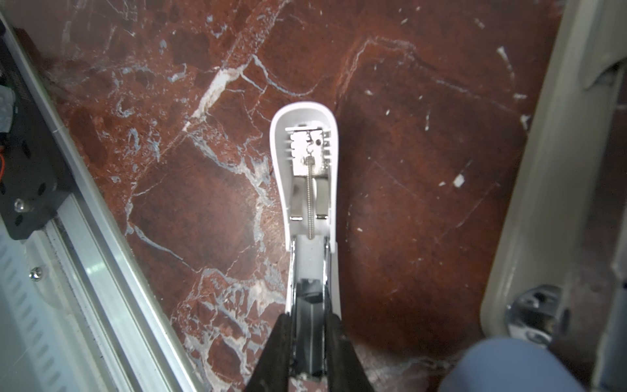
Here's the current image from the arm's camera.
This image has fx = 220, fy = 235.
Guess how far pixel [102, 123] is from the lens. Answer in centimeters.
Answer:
16.3 cm or so.
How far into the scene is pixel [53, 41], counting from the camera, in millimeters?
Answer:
Approximately 181 mm.
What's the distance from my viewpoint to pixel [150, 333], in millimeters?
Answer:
Estimated at 147 mm.
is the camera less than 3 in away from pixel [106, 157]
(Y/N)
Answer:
N
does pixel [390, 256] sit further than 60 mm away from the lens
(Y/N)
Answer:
Y
